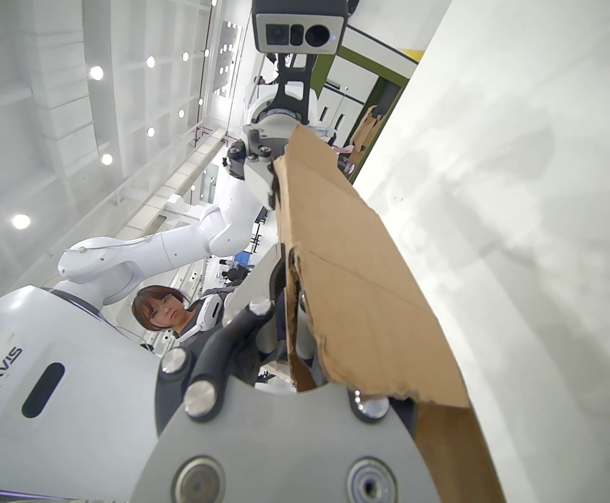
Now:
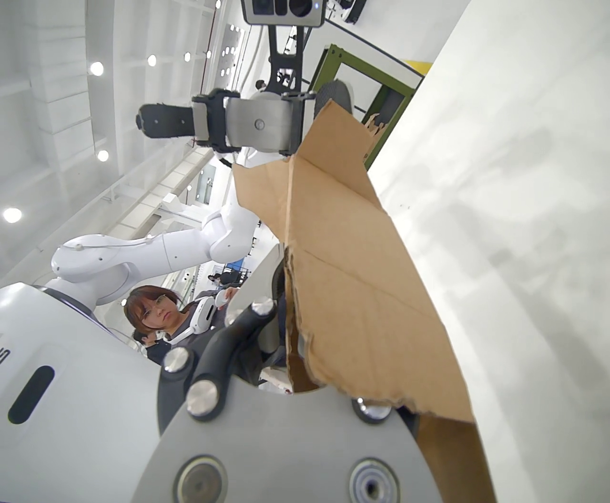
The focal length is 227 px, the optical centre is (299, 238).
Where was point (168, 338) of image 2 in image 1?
[176, 336]
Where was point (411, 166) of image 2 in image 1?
[405, 158]
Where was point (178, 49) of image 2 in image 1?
[176, 49]
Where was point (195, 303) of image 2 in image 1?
[201, 301]
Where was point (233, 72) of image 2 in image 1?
[232, 69]
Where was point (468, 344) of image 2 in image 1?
[458, 332]
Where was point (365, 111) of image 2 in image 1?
[363, 103]
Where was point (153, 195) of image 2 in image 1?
[158, 196]
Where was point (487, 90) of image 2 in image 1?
[476, 79]
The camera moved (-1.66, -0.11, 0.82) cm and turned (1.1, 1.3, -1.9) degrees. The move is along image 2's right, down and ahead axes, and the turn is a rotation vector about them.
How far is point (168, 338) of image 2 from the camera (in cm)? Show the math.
Same point in image 1: (176, 336)
Lens distortion: small
Without the rotation = (176, 336) rotated by (-1.1, -1.3, 1.9) degrees = (165, 338)
Parallax in x = 165 - 168 = -3 px, too small to triangulate
Estimated depth ≈ 90.9 cm
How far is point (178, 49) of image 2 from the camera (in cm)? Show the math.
Same point in image 1: (176, 49)
Lens distortion: too large to triangulate
Estimated depth ≈ 490.4 cm
